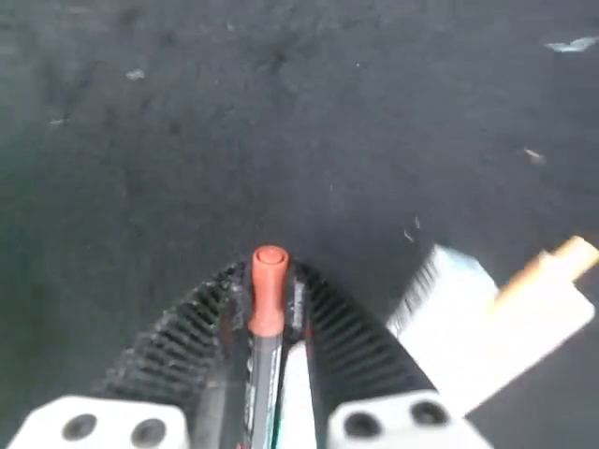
* **depth to the surface at (52, 432):** 7.1 centimeters.
* **depth reading for the surface at (461, 134):** 12.6 centimeters.
* **depth to the surface at (508, 387):** 16.8 centimeters.
* **lens-to-surface at (320, 220) distance:** 13.8 centimeters.
* **lens-to-surface at (155, 164) distance:** 13.1 centimeters.
* **the surface at (575, 214) to the surface at (155, 164) straight line:** 13.3 centimeters.
